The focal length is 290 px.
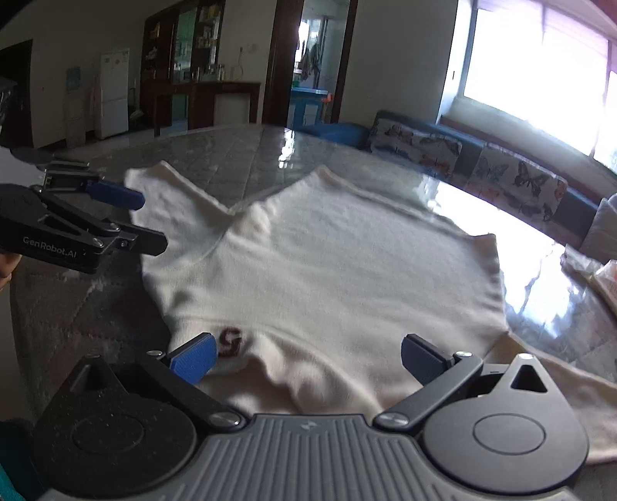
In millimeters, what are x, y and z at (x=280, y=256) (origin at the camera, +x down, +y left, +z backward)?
(-10, 25, -249)

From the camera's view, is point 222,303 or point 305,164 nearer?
point 222,303

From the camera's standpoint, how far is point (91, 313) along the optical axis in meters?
0.17

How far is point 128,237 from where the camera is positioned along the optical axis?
15.5 centimetres

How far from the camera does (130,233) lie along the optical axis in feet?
0.52

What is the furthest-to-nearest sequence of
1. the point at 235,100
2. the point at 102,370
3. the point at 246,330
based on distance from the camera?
the point at 235,100 > the point at 246,330 > the point at 102,370

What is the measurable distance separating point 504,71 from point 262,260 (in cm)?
284.0

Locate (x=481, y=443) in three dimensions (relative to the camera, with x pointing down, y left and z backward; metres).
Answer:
(0.034, -0.034, -0.040)

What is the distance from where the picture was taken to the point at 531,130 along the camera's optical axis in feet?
5.33

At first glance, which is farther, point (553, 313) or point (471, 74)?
point (471, 74)

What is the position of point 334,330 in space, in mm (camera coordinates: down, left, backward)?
(42, -17, -184)

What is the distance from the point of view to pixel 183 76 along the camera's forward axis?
144.21 inches

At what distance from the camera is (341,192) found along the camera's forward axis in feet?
1.29

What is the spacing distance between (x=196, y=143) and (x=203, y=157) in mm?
119

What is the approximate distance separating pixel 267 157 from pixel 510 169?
5.151 ft

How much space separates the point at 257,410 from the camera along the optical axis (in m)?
0.13

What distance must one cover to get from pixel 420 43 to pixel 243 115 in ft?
6.16

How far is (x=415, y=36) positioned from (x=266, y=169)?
1954 millimetres

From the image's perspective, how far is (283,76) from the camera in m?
2.34

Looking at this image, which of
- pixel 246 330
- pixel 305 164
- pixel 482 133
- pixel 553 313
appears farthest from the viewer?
pixel 482 133

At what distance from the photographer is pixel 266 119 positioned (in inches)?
99.76

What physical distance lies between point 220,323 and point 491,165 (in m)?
1.82

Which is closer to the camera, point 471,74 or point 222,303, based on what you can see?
point 222,303
